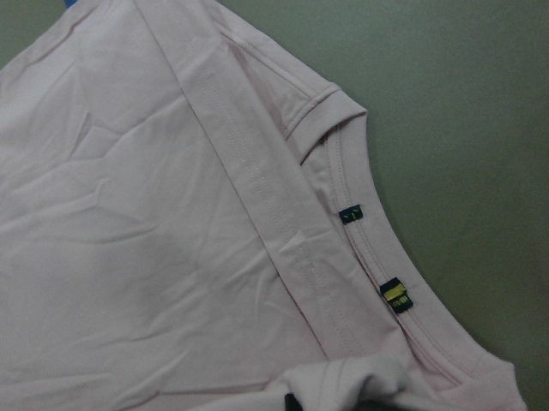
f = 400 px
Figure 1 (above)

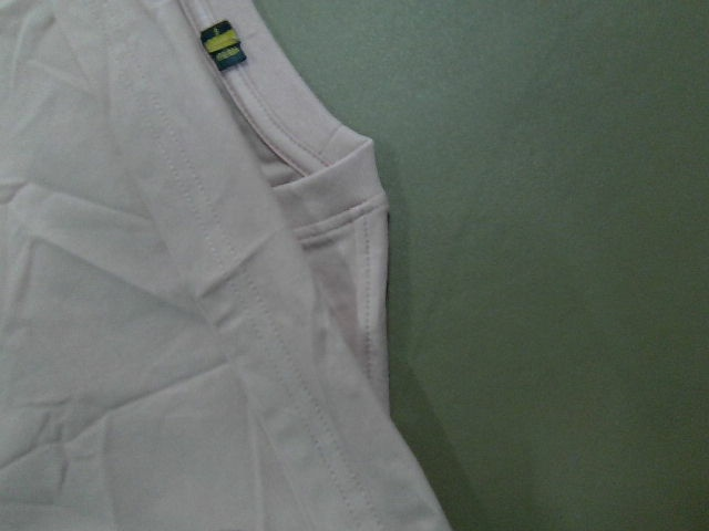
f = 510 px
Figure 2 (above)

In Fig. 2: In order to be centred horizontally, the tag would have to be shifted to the right.
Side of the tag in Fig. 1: right.
